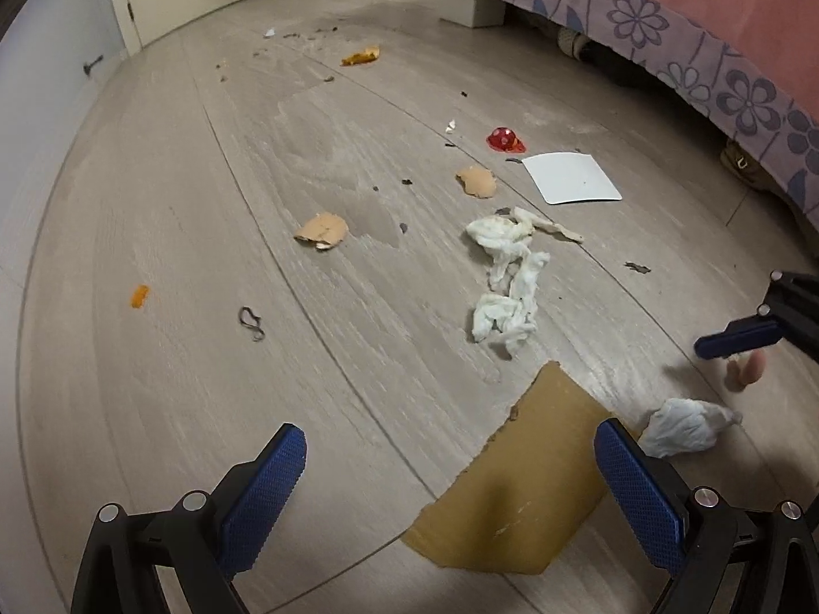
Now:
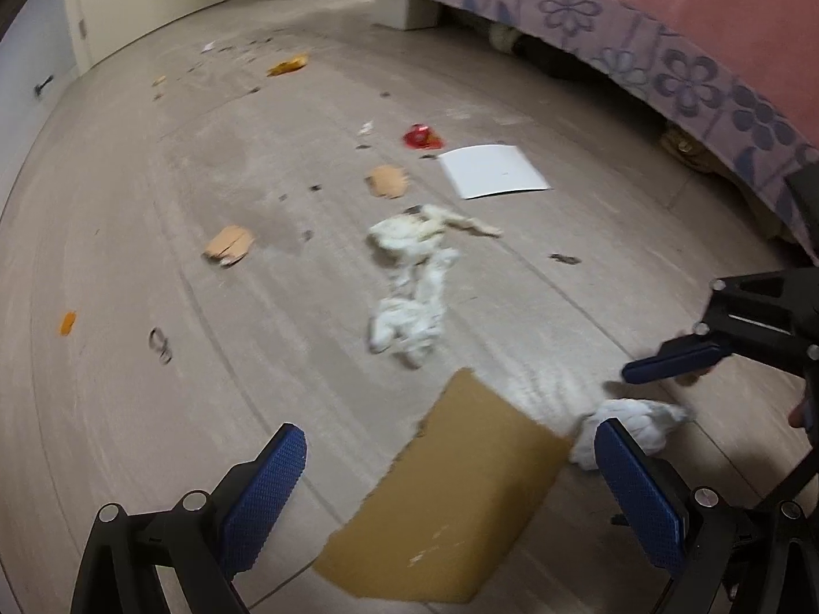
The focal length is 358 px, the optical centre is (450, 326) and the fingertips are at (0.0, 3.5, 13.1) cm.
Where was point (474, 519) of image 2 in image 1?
[552, 497]
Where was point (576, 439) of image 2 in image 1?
[643, 431]
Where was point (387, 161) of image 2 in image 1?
[475, 161]
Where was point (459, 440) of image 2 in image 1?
[545, 425]
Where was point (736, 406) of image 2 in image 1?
[774, 413]
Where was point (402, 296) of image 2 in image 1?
[497, 292]
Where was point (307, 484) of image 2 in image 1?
[405, 461]
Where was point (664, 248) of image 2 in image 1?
[722, 263]
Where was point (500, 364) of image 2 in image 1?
[582, 360]
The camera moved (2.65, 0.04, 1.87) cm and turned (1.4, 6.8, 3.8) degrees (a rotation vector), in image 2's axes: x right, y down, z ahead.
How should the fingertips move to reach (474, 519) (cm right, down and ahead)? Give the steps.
In image 1: (552, 497)
Lens distortion: too large to triangulate
Depth ≈ 13.8 cm
Right of the camera ≈ 1.1 cm
Down from the camera ≈ 8.3 cm
Offset = (right, down, depth) - fingertips = (1.1, 8.3, 13.8) - (0.0, 3.5, 13.1) = (1.1, 4.8, 0.7) cm
Would the fingertips close on that exact spot? no
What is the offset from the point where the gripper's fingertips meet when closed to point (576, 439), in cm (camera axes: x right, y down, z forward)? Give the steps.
In image 1: (643, 431)
Lens distortion: too large to triangulate
Depth ≈ 16.2 cm
Right of the camera ≈ 6.2 cm
Down from the camera ≈ 5.6 cm
Offset = (right, down, depth) - fingertips = (6.2, 5.6, 16.2) - (0.0, 3.5, 13.1) = (6.2, 2.1, 3.1) cm
Would the fingertips close on that exact spot? no
